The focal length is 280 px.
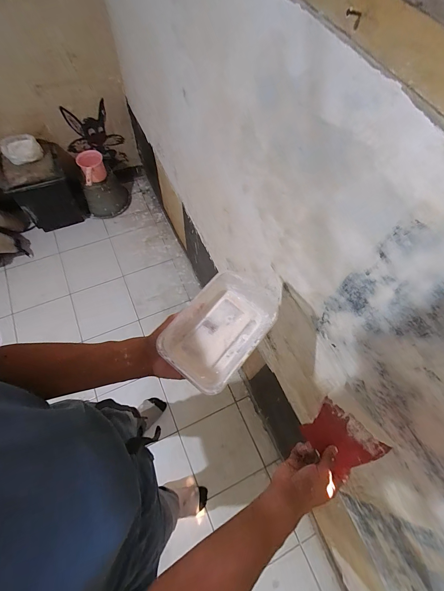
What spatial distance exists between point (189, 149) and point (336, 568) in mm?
1681

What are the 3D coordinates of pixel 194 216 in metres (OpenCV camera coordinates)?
(-0.122, -0.347, 1.230)

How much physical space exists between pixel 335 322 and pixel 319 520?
106.6cm

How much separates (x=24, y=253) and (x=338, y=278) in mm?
1663

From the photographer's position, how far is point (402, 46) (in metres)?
0.256

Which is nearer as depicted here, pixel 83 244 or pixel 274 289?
pixel 274 289

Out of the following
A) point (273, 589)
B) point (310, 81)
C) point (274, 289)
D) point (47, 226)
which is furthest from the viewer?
point (47, 226)

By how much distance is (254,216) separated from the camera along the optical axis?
0.637m

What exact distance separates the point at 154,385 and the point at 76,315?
1.932 feet

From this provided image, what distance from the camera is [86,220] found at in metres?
1.708

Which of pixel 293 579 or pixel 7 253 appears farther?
pixel 7 253

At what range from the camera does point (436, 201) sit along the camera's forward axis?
10.63 inches

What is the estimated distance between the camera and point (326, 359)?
1.928ft

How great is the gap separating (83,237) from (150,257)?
0.411 m

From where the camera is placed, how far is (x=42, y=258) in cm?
158.3

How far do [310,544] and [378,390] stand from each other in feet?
3.782

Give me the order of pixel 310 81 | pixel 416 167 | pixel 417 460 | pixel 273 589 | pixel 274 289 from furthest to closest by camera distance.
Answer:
pixel 273 589 → pixel 274 289 → pixel 417 460 → pixel 310 81 → pixel 416 167

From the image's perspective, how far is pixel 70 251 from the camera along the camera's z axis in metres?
1.612

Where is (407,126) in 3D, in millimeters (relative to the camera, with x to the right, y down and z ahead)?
(178, -162, 268)

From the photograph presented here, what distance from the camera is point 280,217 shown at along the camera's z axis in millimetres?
552

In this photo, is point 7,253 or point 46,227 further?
point 46,227

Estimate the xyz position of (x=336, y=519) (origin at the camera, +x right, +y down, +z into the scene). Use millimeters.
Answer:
(437, 851, 1064)

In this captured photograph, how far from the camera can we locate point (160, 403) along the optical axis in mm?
1333
